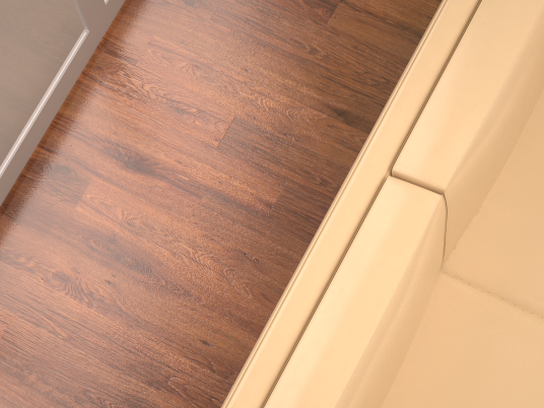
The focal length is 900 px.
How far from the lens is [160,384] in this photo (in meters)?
2.57

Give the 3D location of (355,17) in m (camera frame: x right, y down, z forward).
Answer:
(0.26, -0.58, 2.97)

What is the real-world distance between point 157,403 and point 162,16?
125cm

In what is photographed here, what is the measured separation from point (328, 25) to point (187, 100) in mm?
507

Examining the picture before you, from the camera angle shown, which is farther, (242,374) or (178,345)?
(178,345)

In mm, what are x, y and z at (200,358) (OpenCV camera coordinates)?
(-209, 452, 2594)

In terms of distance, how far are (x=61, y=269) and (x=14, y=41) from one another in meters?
0.68

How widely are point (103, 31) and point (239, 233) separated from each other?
79cm

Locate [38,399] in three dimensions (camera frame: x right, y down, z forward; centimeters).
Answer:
(-69, 57, 255)

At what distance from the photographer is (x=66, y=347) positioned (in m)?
2.61

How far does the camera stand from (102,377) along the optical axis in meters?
2.58

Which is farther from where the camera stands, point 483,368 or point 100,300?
point 100,300

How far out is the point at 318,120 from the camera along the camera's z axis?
2.85 m

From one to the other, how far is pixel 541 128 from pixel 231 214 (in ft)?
2.98

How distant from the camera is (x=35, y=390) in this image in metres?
2.56

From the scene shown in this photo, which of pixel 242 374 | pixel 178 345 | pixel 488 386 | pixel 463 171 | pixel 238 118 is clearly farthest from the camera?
pixel 238 118

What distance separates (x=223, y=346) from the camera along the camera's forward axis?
2.61 meters

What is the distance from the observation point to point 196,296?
8.72ft

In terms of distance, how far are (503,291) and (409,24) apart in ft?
3.46

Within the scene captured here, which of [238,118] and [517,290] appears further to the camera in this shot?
[238,118]

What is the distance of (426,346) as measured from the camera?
219 cm

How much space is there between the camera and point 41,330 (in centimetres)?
263

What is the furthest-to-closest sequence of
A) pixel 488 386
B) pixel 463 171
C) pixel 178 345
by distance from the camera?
pixel 178 345 > pixel 488 386 > pixel 463 171
